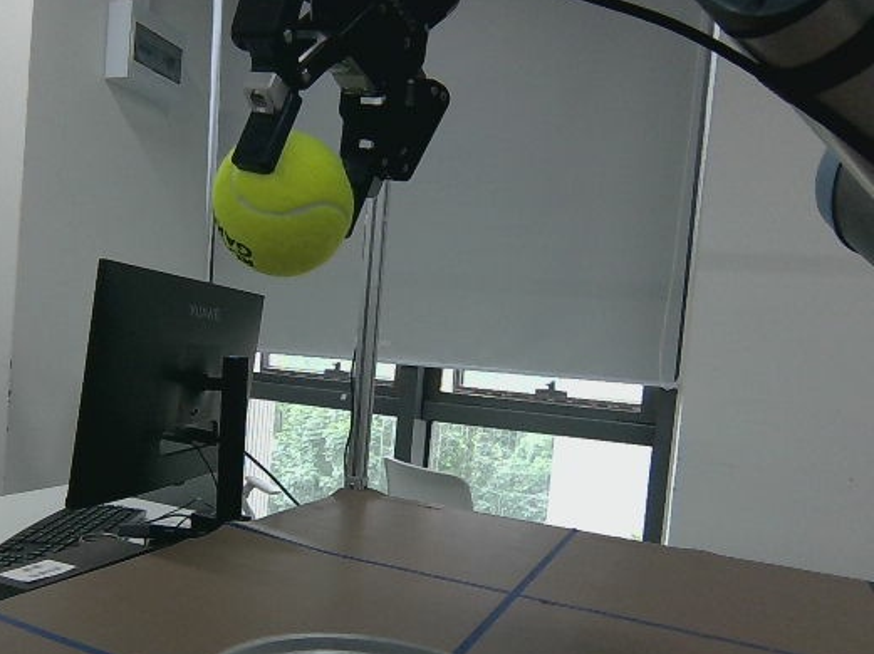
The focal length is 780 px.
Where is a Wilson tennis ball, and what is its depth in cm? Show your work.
Location: (282, 218)
Edges: (218, 231), (349, 183)
Span in pixels = √((349 - 218)² + (231 - 183)²) = 140 px
Real span ≈ 6.3 cm
Distance from the camera = focal length · real span / span in pixels = 780 · 6.3 / 140 = 35.1 cm
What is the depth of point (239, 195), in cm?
34.3
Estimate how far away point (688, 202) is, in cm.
222.7
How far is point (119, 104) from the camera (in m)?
2.373
